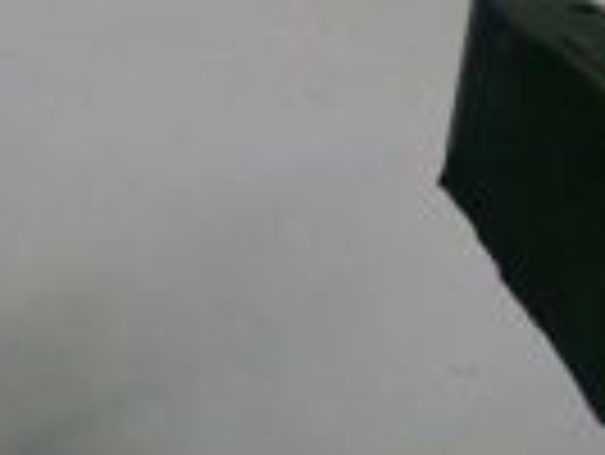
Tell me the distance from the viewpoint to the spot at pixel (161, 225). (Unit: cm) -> 15.7
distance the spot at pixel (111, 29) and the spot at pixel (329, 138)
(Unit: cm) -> 4.4
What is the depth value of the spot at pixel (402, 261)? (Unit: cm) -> 16.8
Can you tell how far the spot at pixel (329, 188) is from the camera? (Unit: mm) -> 172
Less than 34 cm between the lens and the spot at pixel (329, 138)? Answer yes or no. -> yes
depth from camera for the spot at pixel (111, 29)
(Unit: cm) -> 17.7
